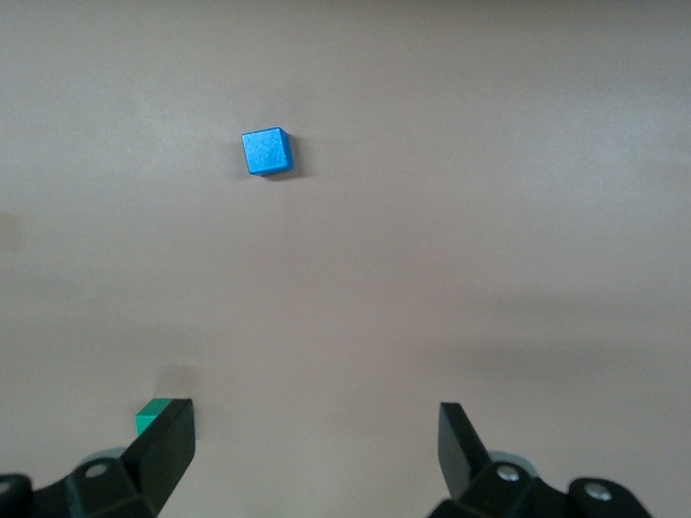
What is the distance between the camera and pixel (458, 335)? 581 millimetres
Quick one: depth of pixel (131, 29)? 535 millimetres
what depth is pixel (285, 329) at 589 millimetres
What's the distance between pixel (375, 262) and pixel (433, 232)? 88 millimetres
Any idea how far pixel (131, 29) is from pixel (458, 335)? 594 millimetres
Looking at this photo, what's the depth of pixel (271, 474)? 627 millimetres
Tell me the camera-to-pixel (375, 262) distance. 570 millimetres
